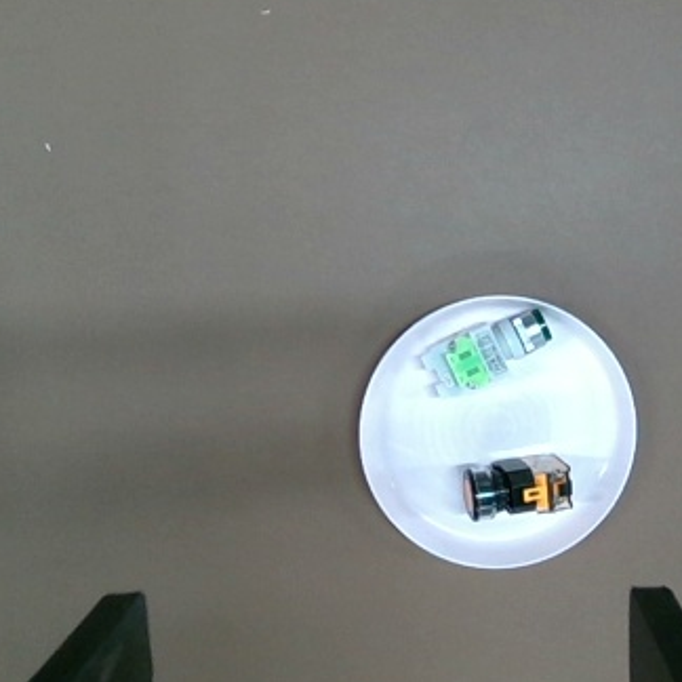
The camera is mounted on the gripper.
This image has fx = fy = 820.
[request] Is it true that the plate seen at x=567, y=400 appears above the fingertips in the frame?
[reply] Yes.
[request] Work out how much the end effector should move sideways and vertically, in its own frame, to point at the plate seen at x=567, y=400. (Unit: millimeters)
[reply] Move 99 mm to the right and 48 mm down.
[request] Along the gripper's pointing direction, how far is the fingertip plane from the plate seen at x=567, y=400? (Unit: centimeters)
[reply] I'd say 38.8 cm.
